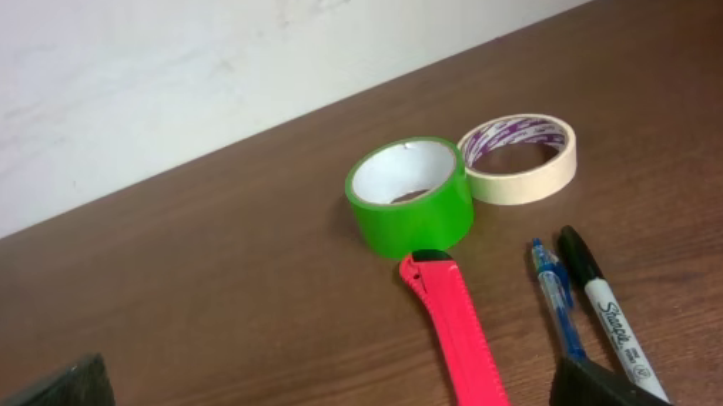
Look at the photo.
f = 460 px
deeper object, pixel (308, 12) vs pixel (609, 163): pixel (308, 12)
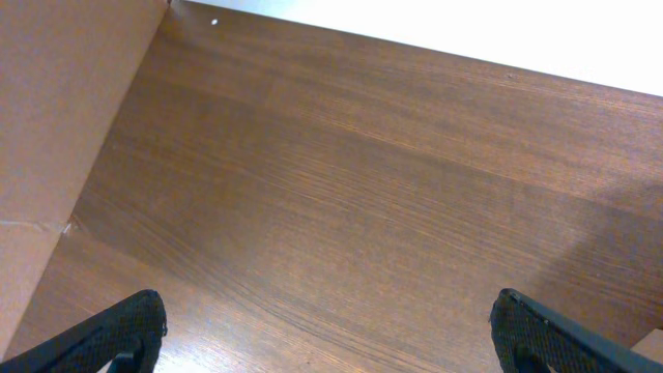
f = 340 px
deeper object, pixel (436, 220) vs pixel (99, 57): pixel (99, 57)
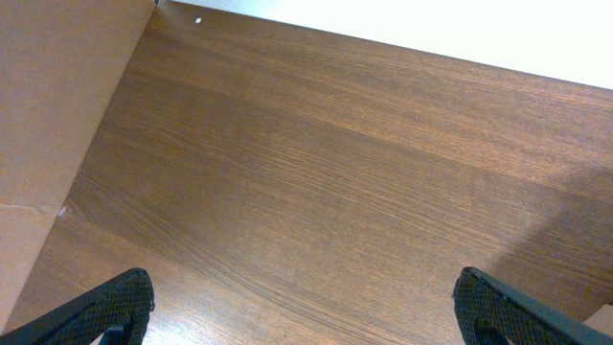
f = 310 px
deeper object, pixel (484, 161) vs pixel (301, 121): pixel (301, 121)
